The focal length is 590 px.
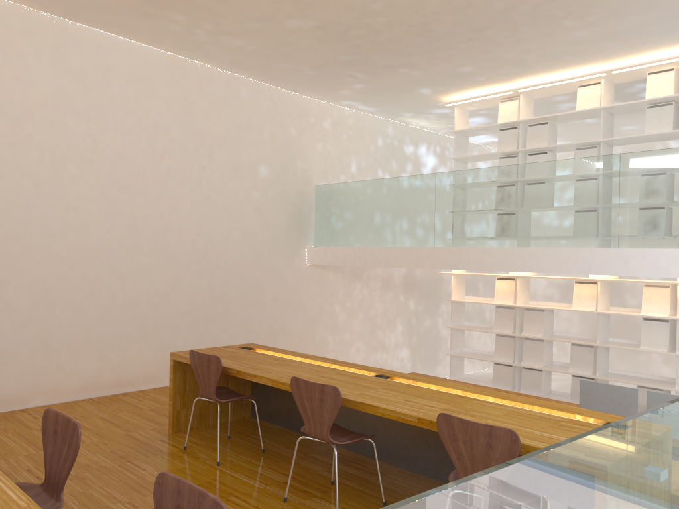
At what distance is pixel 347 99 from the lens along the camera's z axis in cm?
733

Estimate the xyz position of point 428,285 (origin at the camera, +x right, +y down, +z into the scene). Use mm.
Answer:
(1375, 485, 9064)

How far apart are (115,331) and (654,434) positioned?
15.3 ft

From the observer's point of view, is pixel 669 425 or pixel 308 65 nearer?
pixel 669 425

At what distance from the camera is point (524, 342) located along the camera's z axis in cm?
659

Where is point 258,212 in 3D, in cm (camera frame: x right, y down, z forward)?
(-93, -48, 674)

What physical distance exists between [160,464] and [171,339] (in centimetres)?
235

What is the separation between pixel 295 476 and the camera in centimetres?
360

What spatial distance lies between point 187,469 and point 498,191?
364 centimetres

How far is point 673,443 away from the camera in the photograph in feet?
8.01

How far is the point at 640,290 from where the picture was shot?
9.54 m

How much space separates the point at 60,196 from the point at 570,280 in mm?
8383

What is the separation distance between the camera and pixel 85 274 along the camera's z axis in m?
5.37

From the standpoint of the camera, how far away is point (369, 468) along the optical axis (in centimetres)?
374

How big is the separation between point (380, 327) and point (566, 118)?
3662mm

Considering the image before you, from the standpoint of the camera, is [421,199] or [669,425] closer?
[669,425]

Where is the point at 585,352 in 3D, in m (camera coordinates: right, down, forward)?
(2.56, 1.02, 6.10)

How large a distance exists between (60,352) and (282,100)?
3683 mm

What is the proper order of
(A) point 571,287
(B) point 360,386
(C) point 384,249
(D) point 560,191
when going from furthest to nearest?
(A) point 571,287 → (C) point 384,249 → (D) point 560,191 → (B) point 360,386

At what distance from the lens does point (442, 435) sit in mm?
2514

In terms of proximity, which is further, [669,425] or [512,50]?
[512,50]

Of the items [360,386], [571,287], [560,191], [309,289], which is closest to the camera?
[360,386]

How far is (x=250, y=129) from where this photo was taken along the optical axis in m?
6.65
